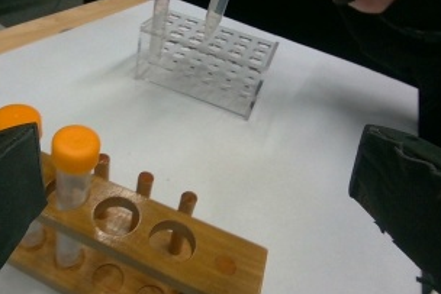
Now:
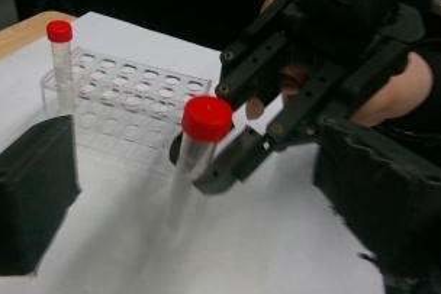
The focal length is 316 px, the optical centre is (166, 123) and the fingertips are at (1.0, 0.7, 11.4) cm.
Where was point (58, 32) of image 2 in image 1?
out of view
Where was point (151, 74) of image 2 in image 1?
[226, 34]
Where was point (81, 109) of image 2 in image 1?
[169, 52]
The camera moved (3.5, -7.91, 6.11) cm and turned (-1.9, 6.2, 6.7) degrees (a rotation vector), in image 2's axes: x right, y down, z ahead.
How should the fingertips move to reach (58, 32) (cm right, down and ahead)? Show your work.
Match in image 1: out of view, so can't triangulate
Depth by eye ~ 26.2 cm
Right of the camera = (x - centre x) * depth / focal length = (58 - 166) * 26.2 / 316 = -9.0 cm
Down from the camera = (y - centre y) * depth / focal length = (32 - 123) * 26.2 / 316 = -7.5 cm
From the fingertips = (right, down, depth) - fingertips = (-9.0, -7.5, 26.2) - (1.0, 0.7, 11.4) = (-10.0, -8.2, 14.8) cm
Is that point where the fingertips would close? no
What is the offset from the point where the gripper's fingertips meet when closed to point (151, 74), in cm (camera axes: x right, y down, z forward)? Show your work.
Match in image 1: (226, 34)
Lens distortion: small
With the camera's turn undone = (226, 34) rotated by (1.9, -6.2, -6.7) degrees = (180, 19)
Parallax in y = 19 - 74 = -55 px
Pixels from centre = 19 - 123 = -104 px
Depth = (focal length * move down - pixels from centre * move ahead) / parallax = (316 * (-7.91) - (-104) * 6.11) / (-55) = (-2499.56 - (-635.44)) / (-55) = -1864.12 / (-55) = 33.9 cm
Right of the camera = (x - centre x) * depth / focal length = (151 - 166) * 33.9 / 316 = -1.6 cm
Down from the camera = (y - centre y) * depth / focal length = (74 - 123) * 33.9 / 316 = -5.3 cm
From the fingertips = (right, down, depth) - fingertips = (-1.6, -5.3, 33.9) - (1.0, 0.7, 11.4) = (-2.6, -6.0, 22.5) cm
Is that point where the fingertips would close? no
